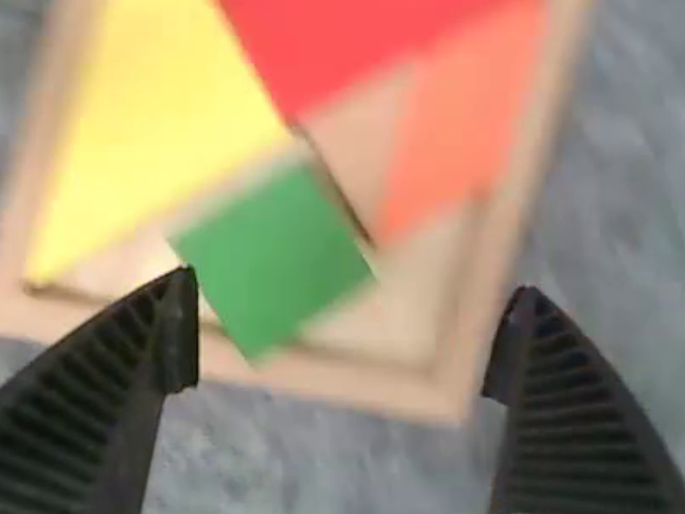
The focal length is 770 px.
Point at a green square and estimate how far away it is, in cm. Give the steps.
Position in the image: (272, 257)
Edges: (209, 301), (346, 217)
Size in pixels = sqrt((346 - 209)^2 + (301 - 217)^2) = 161 px
True size: about 3.8 cm
Depth = focal length * true size / size in pixels = 770 * 3.8 / 161 = 18.2 cm
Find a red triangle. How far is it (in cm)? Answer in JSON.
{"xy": [325, 2], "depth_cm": 17.4}
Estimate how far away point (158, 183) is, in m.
0.176
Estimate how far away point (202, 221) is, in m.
0.179
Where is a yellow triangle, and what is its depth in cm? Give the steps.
Position in the image: (169, 111)
Edges: (79, 80), (289, 137)
Size in pixels = sqrt((289 - 79)^2 + (137 - 80)^2) = 218 px
True size: about 4.9 cm
Depth = focal length * true size / size in pixels = 770 * 4.9 / 218 = 17.3 cm
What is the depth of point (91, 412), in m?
0.094
